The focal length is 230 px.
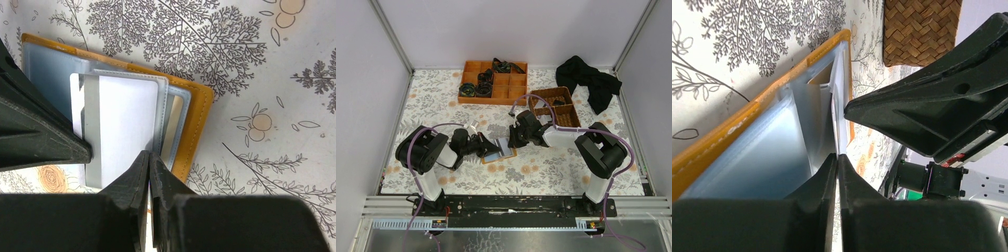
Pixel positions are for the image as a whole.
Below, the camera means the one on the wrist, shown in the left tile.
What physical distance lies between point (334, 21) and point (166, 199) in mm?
110

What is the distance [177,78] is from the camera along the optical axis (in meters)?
0.139

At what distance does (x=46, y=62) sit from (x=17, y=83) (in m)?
0.039

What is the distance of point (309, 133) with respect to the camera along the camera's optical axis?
0.123m

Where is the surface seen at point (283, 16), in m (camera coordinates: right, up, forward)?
(0.056, 0.054, 0.115)

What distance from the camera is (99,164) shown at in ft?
0.526

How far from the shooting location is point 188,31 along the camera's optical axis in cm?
13.3

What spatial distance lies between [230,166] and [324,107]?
0.058m

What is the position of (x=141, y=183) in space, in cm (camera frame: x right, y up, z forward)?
(-1.1, -2.3, 8.9)

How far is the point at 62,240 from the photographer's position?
2.8 centimetres

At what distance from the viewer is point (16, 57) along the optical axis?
7.62 inches

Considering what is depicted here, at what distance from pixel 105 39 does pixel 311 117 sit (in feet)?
0.440

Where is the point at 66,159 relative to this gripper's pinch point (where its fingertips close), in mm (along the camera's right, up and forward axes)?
(-57, -3, 1)

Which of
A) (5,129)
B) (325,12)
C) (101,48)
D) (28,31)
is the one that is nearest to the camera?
(325,12)

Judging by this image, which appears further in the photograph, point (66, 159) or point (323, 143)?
point (66, 159)

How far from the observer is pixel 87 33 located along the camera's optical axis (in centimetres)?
16.0

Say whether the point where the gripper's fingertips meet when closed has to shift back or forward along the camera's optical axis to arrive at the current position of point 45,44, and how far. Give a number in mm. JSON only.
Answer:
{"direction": "forward", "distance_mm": 19}

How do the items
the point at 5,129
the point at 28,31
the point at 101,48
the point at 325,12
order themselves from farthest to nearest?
the point at 28,31 > the point at 101,48 > the point at 5,129 > the point at 325,12

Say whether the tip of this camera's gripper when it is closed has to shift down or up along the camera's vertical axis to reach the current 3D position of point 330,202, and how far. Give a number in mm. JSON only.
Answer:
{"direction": "down", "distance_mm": 21}

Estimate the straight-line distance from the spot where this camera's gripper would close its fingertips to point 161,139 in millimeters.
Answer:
14

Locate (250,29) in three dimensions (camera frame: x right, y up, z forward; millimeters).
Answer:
(43, 50, 122)

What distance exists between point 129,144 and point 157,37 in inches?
2.81

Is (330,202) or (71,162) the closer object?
(330,202)

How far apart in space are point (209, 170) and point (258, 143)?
0.034 metres

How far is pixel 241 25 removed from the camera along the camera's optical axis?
0.123 m

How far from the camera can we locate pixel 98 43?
0.519 feet

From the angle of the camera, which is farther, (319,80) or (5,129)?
(5,129)
